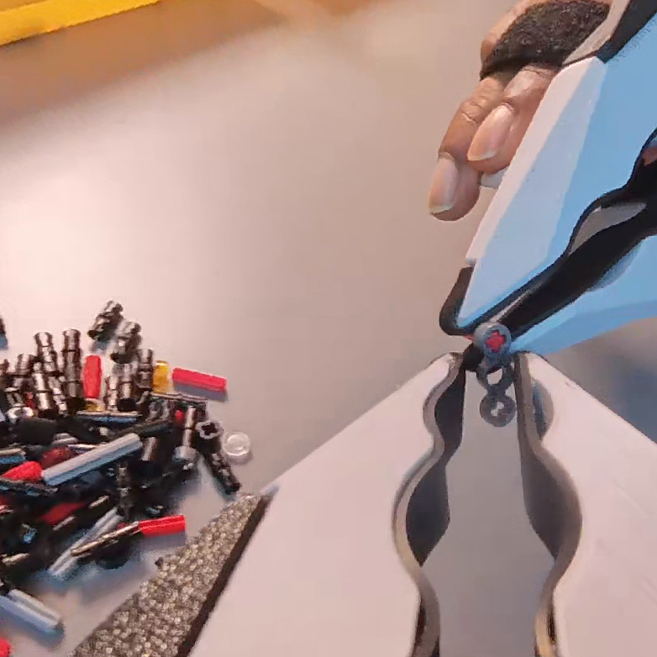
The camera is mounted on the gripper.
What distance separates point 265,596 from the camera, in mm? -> That's 80 millimetres.
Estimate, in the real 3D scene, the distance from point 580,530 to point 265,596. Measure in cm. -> Best guess: 4.2 centimetres.
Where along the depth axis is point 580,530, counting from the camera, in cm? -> Depth: 8.6 centimetres.
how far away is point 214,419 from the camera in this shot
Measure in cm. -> 22.7 centimetres from the camera.
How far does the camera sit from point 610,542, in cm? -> Depth: 7.8 centimetres.
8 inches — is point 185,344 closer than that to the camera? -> No
